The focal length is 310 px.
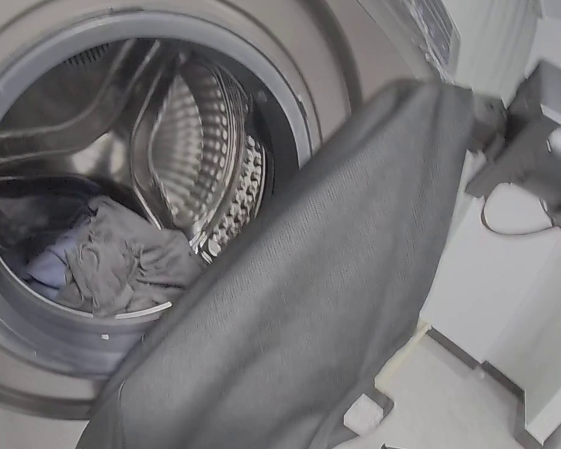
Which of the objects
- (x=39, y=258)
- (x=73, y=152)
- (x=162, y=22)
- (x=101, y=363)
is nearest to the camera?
(x=162, y=22)

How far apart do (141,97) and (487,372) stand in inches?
108.28

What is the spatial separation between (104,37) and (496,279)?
2.501 metres

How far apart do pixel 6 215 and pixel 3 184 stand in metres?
0.050

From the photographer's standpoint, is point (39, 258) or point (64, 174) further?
point (64, 174)

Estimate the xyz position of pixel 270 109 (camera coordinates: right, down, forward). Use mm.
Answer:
(-7, -103, 278)

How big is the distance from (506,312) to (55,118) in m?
2.576

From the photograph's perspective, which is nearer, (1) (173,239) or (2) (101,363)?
(2) (101,363)

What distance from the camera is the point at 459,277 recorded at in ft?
7.076

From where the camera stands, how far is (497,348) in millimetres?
1979

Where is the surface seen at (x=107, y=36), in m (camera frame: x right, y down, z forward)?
(-0.100, -0.123, 0.166)

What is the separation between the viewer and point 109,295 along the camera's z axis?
0.313 metres

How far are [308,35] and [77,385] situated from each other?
0.385 meters

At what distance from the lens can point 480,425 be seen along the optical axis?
48.12 inches

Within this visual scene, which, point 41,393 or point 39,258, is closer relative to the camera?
point 41,393

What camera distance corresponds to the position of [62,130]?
1.258 feet

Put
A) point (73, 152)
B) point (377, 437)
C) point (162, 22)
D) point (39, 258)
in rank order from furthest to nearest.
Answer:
point (377, 437), point (73, 152), point (39, 258), point (162, 22)

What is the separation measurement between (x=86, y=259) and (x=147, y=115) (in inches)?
9.92

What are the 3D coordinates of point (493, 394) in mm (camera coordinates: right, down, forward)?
(1533, 1066, 1761)

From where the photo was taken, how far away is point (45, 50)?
5.73 inches

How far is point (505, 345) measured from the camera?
6.401 feet

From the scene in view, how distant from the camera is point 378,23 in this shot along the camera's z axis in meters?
0.292

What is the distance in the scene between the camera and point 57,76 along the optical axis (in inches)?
14.37
